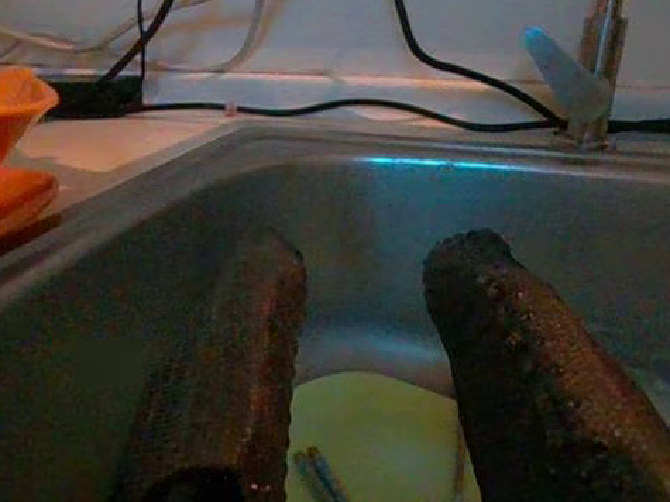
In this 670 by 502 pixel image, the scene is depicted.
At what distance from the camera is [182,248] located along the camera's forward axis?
1.091 feet

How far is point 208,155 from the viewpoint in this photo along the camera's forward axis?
0.394 m

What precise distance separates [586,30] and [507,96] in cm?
7.4

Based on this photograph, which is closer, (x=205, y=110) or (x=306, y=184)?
(x=306, y=184)

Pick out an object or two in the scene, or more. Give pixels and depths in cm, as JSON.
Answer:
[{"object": "green plate", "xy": [367, 430], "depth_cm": 37.6}]

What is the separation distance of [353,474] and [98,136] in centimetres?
31.9

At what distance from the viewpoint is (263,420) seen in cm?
6.2

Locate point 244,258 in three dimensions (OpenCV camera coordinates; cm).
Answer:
(-1.4, 0.1, 8.6)

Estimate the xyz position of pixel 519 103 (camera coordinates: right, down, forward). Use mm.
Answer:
(143, -114, 434)

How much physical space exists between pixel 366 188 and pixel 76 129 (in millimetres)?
254

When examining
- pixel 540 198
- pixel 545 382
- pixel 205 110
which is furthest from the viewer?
pixel 205 110

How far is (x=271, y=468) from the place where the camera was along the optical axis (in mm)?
62

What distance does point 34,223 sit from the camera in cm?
26.8

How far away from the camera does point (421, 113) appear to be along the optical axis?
17.98 inches

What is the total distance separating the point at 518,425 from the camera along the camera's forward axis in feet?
0.221

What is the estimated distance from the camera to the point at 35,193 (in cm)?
27.5

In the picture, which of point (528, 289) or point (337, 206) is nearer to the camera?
point (528, 289)

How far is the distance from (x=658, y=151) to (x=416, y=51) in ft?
0.588
